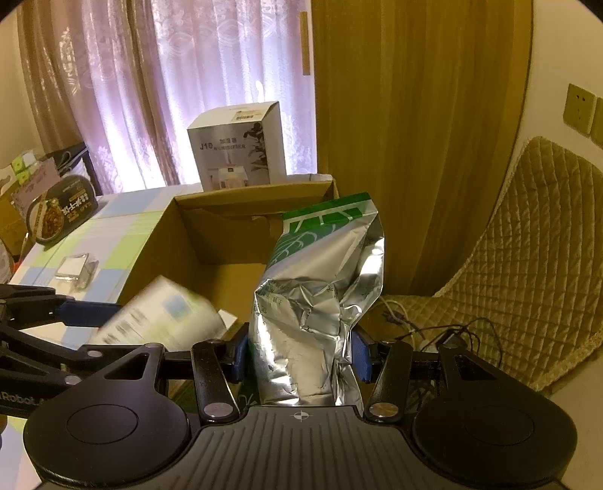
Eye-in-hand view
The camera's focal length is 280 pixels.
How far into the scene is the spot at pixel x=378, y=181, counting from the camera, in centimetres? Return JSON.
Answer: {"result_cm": 61.9}
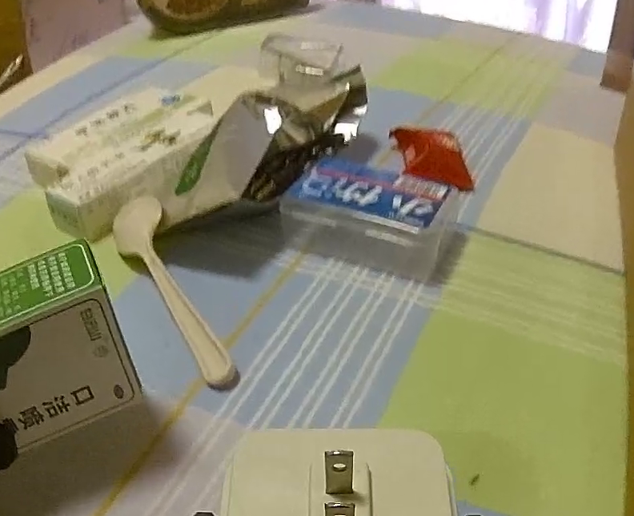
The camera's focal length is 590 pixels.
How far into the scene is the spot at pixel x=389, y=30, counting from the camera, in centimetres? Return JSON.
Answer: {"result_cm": 64.8}
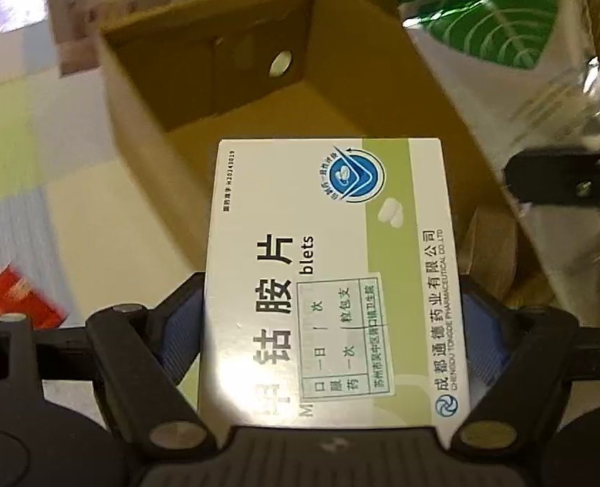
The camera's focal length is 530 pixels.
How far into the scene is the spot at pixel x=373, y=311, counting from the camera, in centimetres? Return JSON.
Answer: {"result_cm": 13.6}
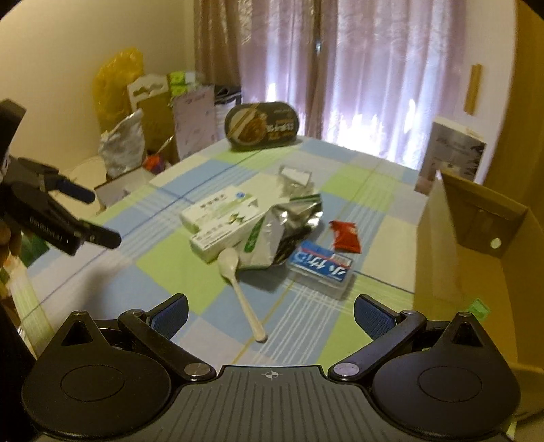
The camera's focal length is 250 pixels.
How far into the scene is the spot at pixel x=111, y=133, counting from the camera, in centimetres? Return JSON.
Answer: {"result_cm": 95.8}
